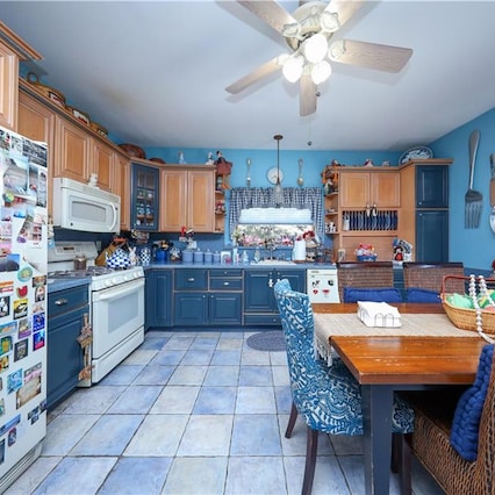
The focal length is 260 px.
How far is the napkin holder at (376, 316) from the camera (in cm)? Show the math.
Edges: (356, 314), (400, 315)
Physical size ~ 22.7 cm
Size in the image = sqrt((400 - 356)**2 + (315 - 314)**2) = 44 px
Depth = focal length * physical size / size in the image = 260 * 22.7 / 44 = 134.1 cm
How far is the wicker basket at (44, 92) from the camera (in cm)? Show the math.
Edges: (26, 74), (67, 106)
Physical size ~ 41.0 cm
Size in the image = sqrt((67 - 26)**2 + (106 - 74)**2) = 52 px
Depth = focal length * physical size / size in the image = 260 * 41.0 / 52 = 205.0 cm
